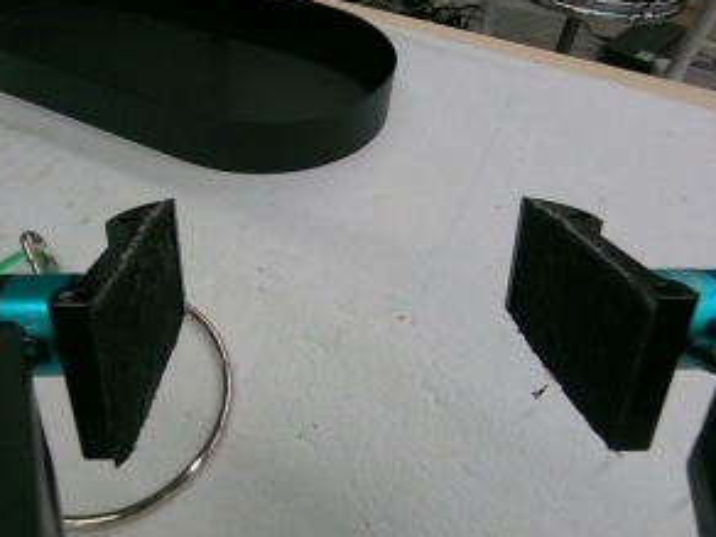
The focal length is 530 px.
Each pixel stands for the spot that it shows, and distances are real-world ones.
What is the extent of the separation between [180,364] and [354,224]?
102mm

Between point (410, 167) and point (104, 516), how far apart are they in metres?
0.208

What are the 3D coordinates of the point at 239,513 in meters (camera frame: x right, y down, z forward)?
(-0.035, 0.071, 0.152)

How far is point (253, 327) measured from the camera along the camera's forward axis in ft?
0.649

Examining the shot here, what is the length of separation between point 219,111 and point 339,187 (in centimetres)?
9.4

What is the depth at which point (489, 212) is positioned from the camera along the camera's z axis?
261 millimetres

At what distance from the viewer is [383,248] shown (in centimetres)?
23.6

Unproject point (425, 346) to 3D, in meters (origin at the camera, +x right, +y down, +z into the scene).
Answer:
(0.024, 0.029, 0.201)

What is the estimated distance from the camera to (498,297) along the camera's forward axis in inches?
8.79

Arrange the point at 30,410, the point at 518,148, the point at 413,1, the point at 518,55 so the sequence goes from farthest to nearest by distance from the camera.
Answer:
1. the point at 413,1
2. the point at 518,55
3. the point at 518,148
4. the point at 30,410

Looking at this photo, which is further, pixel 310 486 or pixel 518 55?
pixel 518 55

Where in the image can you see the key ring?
(207,388)

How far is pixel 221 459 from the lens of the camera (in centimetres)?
16.2

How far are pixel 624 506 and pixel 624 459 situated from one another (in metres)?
0.016

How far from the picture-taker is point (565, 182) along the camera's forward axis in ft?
0.939

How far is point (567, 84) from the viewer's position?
0.367 metres

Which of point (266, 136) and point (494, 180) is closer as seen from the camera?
point (266, 136)

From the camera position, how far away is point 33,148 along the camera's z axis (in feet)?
0.845
